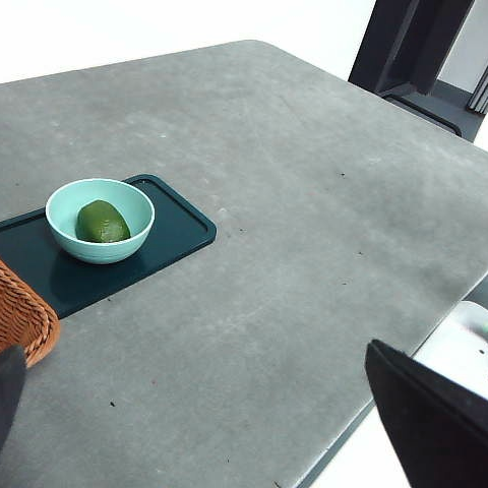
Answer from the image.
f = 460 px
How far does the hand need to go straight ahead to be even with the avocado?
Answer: about 40.4 cm
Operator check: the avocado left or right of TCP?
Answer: left
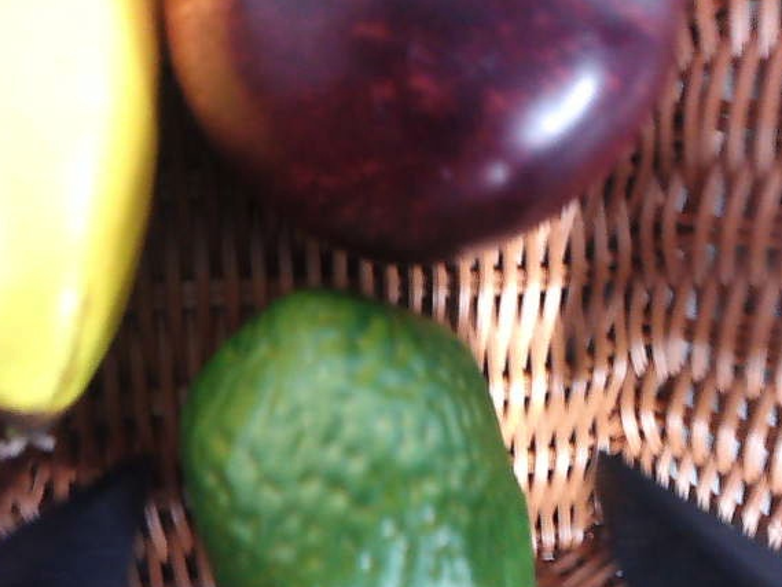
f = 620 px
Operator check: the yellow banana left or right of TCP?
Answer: left
